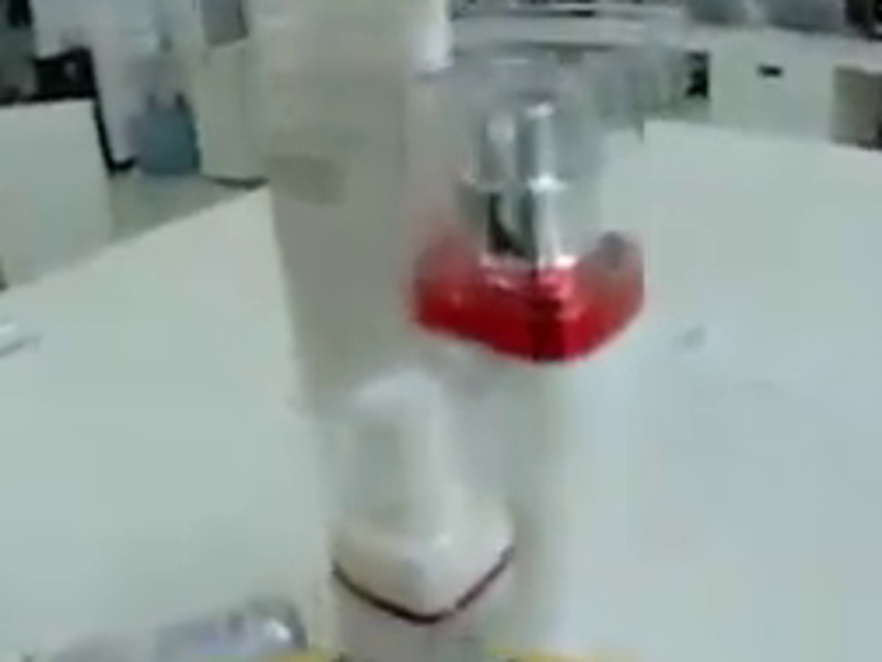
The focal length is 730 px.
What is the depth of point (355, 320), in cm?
16.2
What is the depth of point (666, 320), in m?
0.384
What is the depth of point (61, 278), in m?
0.540
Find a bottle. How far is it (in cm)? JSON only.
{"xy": [425, 541], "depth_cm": 11.9}
